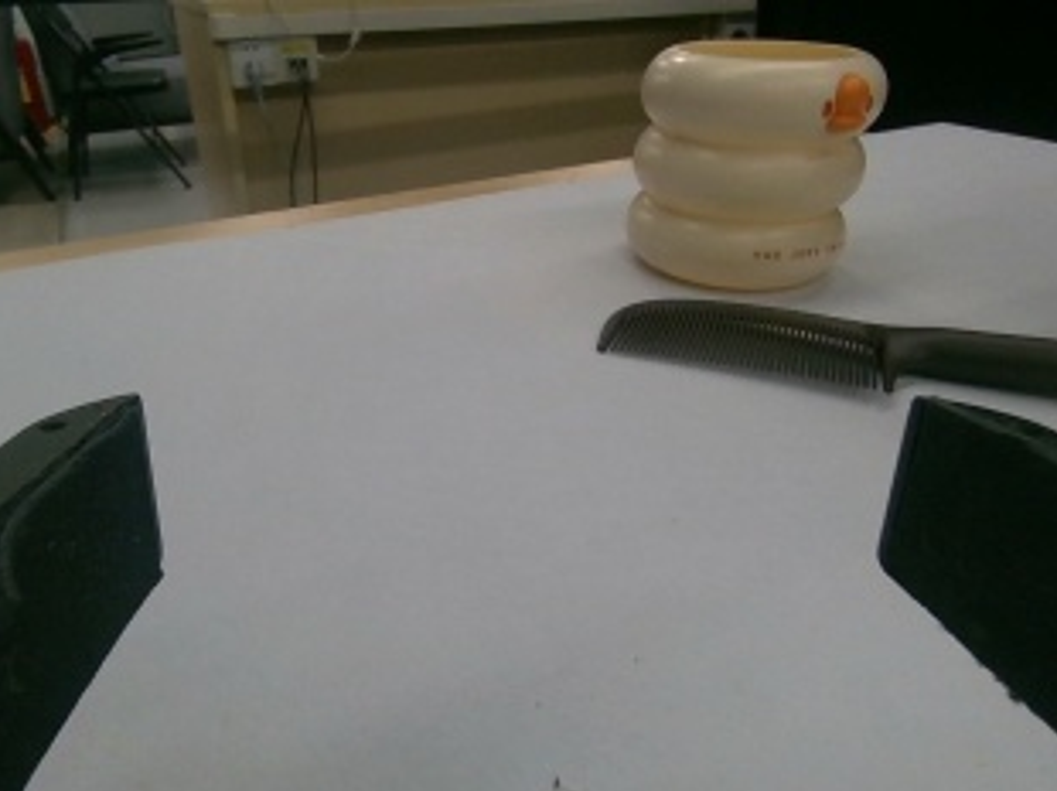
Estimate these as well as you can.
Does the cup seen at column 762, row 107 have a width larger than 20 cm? no
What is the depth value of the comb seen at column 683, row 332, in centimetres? about 30.2 cm
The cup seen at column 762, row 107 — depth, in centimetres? about 30.0 cm
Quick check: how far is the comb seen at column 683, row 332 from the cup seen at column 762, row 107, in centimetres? about 9.7 cm
